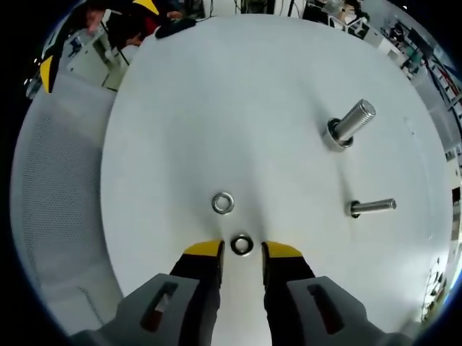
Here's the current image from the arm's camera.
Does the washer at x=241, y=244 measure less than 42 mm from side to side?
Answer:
yes
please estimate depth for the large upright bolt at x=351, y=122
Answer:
99 mm
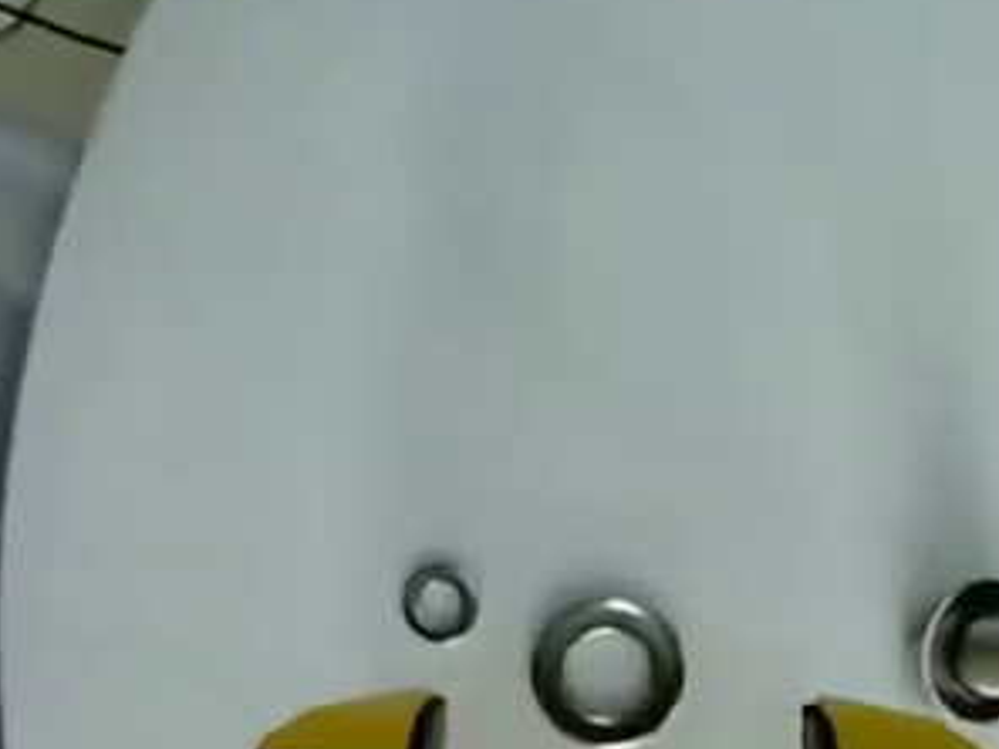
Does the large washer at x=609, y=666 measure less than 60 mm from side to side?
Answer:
yes
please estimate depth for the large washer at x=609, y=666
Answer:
158 mm
